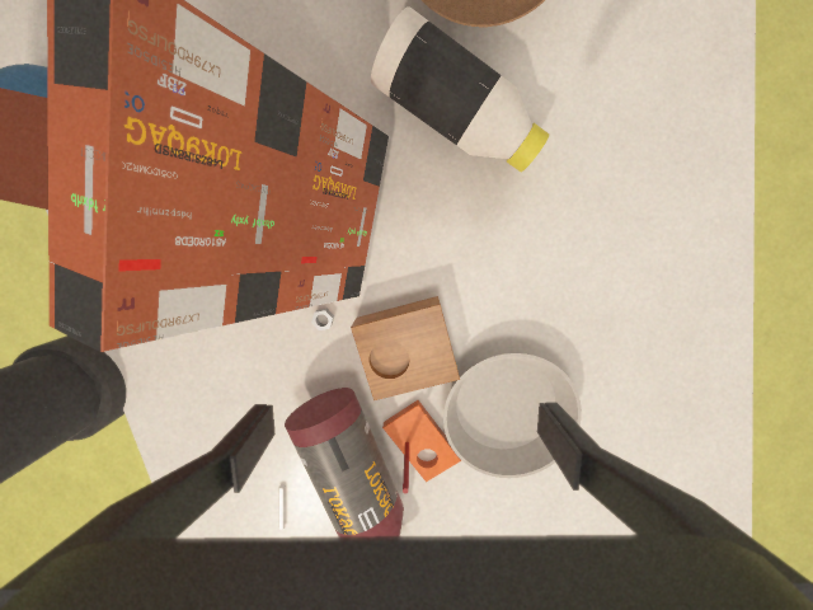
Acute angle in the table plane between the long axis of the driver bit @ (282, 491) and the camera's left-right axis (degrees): 86
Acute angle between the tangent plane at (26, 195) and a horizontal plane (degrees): 0
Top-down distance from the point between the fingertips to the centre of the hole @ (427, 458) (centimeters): 13.9
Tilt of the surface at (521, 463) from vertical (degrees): 25
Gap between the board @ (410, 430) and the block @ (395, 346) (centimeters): 2.3
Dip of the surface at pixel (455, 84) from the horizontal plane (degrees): 5
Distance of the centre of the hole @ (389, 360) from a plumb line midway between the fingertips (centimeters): 4.0
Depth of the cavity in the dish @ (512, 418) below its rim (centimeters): 2.2
